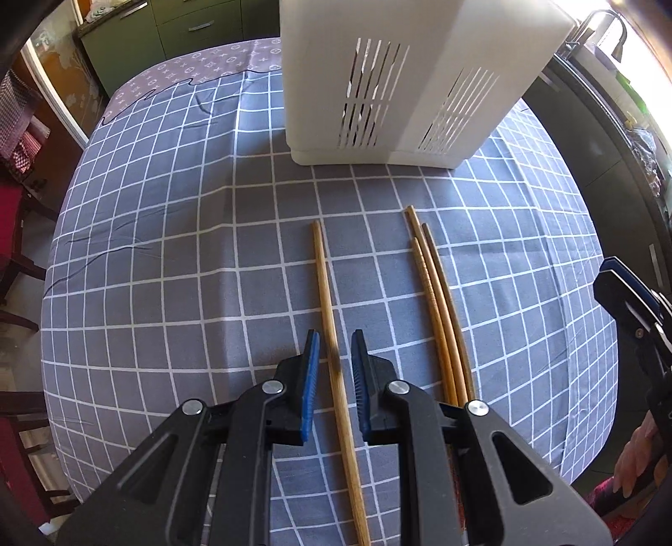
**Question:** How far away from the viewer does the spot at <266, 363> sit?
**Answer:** I'd estimate 128 mm.

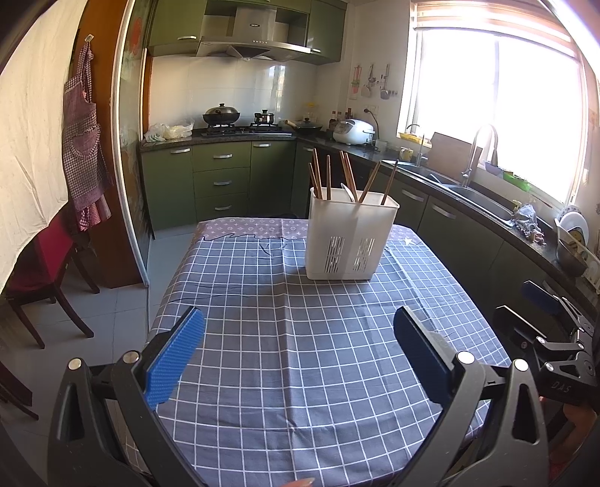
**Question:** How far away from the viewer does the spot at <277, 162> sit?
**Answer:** I'd estimate 1862 mm.

